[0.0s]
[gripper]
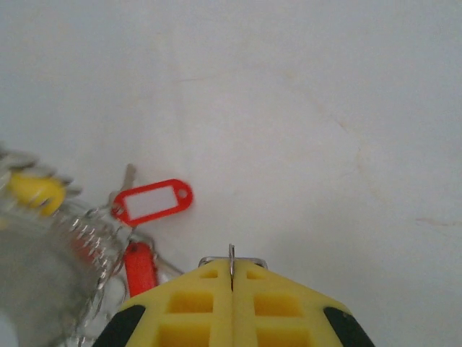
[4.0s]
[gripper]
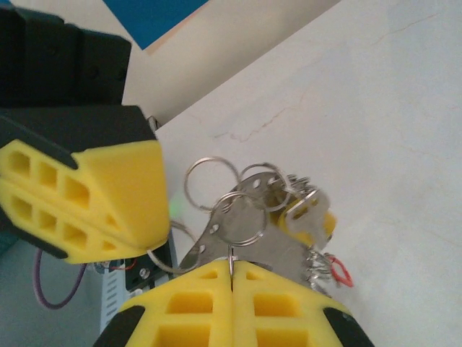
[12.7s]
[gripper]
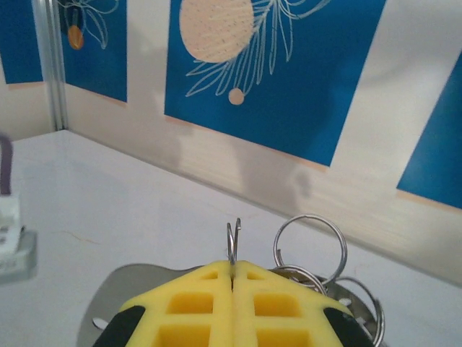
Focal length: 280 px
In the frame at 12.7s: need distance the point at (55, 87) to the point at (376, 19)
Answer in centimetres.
84.2 cm
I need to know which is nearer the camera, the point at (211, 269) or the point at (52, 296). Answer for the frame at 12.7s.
the point at (211, 269)
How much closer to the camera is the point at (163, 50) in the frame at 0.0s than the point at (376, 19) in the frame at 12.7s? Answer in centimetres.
24.1 cm
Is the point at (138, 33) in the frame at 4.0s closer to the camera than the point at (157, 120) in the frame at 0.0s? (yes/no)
no
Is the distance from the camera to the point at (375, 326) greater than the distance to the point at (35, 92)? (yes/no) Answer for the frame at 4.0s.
yes
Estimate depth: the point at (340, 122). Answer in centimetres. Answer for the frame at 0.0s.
16.5 cm
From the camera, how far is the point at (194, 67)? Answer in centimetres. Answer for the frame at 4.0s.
61.8 cm
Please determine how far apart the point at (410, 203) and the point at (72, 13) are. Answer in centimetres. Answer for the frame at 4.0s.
59.3 cm
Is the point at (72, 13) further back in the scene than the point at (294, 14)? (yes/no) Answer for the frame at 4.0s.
no
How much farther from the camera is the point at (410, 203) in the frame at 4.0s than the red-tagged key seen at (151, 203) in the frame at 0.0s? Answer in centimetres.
9.1 cm
